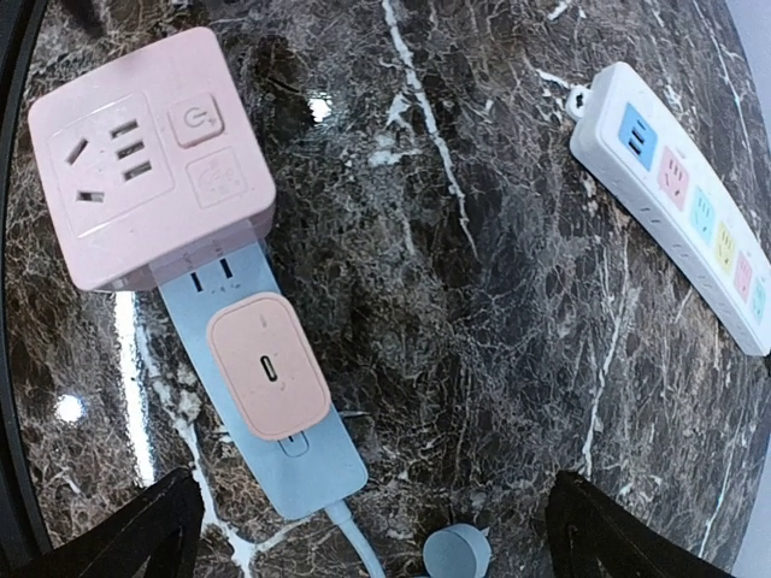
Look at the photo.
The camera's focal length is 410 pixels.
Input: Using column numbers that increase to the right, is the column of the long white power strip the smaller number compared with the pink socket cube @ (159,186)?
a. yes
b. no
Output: b.
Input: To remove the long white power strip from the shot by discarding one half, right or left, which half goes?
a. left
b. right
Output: b.
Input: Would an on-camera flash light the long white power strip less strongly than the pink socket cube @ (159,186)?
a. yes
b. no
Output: a.
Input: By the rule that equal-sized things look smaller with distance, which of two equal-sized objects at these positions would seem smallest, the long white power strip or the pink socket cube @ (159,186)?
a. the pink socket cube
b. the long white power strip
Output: b.
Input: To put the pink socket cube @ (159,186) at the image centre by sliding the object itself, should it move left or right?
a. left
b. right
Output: b.
